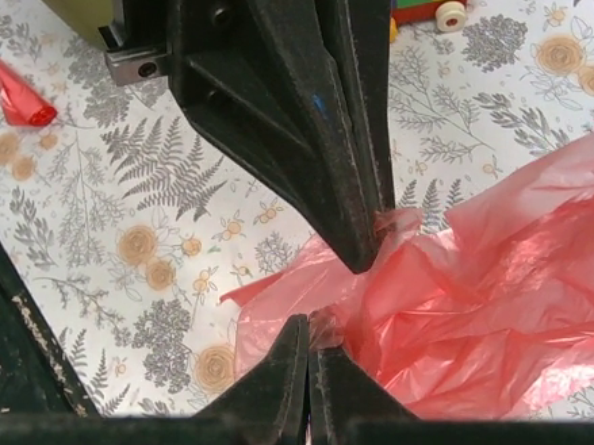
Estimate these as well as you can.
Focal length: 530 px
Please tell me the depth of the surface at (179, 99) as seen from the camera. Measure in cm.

17.0 cm

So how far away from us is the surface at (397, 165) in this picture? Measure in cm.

47.8 cm

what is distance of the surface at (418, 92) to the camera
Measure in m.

0.498 m

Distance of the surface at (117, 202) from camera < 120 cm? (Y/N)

Y

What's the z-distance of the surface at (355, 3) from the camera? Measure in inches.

5.3 in

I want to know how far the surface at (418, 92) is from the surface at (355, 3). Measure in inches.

15.1 in

